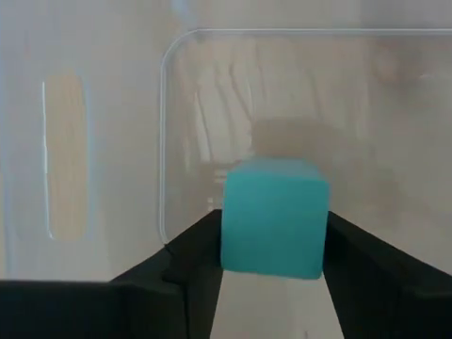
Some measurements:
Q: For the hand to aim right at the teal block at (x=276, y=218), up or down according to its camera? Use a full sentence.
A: In the camera picture, the jaws need to travel toward the teal block at (x=276, y=218) by going up.
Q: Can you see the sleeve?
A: No.
